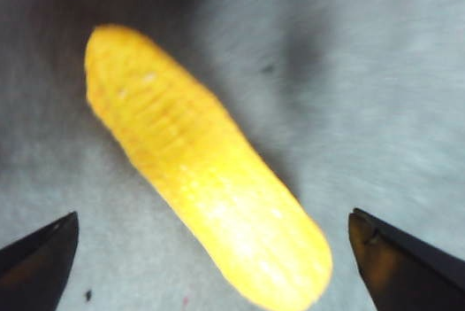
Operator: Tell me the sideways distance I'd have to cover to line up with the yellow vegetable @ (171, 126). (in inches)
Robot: left by 0.6
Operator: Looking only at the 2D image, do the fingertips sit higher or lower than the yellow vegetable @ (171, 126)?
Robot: lower
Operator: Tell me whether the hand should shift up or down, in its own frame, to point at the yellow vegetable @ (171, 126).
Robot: up
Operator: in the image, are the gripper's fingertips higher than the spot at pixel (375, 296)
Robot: yes
